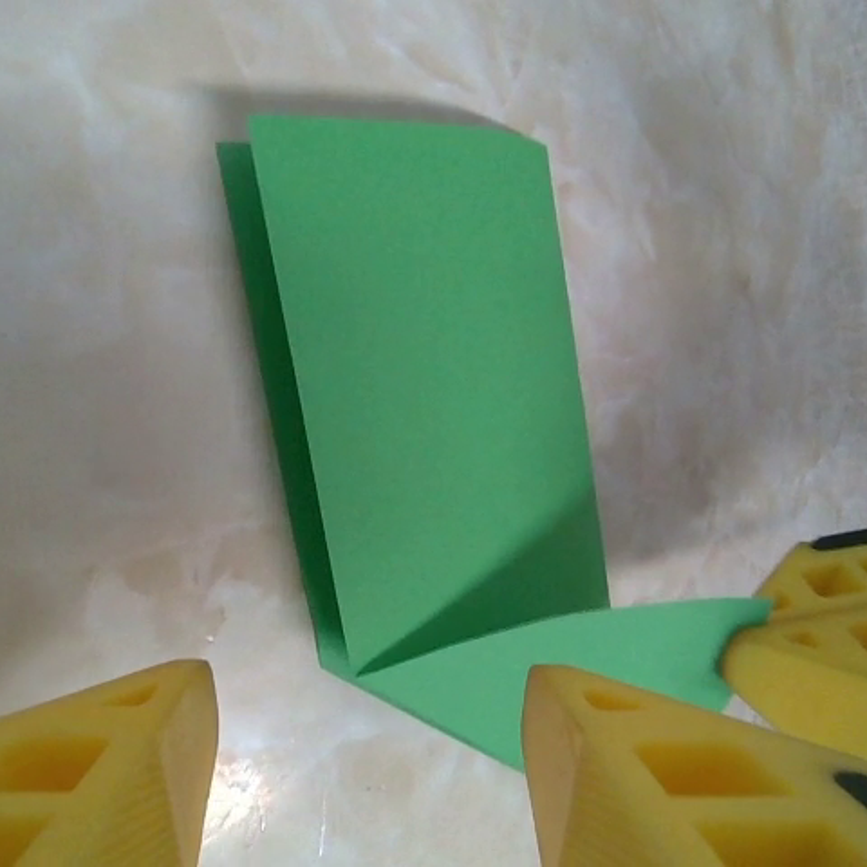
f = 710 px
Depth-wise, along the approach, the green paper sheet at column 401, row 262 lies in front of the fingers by 7.4 cm.
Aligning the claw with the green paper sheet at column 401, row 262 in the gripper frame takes 0.6 cm to the right and 4.1 cm up.
